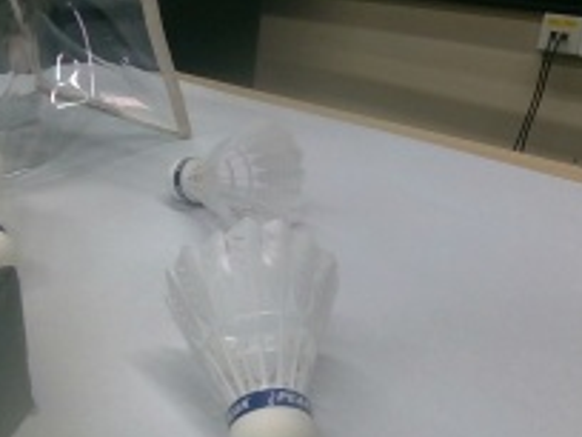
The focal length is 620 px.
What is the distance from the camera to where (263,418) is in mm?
171

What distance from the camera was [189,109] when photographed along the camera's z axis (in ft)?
1.804

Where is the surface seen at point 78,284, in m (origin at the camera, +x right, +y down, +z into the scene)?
(-0.097, 0.030, 0.276)

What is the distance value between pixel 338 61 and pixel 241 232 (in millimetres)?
1682

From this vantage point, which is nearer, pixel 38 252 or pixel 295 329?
pixel 295 329

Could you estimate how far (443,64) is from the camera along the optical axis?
5.375 ft

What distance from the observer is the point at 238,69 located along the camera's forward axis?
143.4 centimetres

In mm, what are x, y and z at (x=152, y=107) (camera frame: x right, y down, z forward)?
(-102, -81, 453)

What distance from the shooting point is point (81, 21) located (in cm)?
40.5

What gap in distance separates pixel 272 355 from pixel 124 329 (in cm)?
8.6

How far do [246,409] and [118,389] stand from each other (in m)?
0.061

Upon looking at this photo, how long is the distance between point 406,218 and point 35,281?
20.4 centimetres

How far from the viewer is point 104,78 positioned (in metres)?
0.428

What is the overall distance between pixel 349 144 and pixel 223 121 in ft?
0.360

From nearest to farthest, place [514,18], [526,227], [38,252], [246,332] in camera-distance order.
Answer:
[246,332], [38,252], [526,227], [514,18]

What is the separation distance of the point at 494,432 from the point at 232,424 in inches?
3.58

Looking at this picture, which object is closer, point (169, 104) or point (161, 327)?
point (161, 327)

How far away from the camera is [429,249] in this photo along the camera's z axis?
0.327 metres

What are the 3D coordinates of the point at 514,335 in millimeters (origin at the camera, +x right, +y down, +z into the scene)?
(93, 49, 260)

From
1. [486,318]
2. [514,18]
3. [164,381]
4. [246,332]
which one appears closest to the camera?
[246,332]

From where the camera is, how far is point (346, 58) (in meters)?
1.797

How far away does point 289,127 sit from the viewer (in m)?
0.517

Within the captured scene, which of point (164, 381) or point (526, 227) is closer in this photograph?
point (164, 381)
